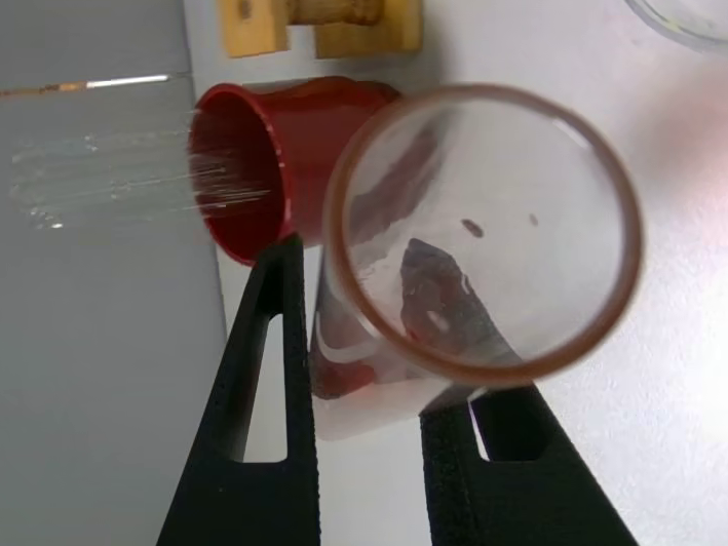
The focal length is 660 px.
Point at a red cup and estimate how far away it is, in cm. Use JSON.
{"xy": [273, 130], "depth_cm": 26.3}
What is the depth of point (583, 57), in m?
0.250
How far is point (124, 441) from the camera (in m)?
0.508
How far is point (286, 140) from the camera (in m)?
0.265
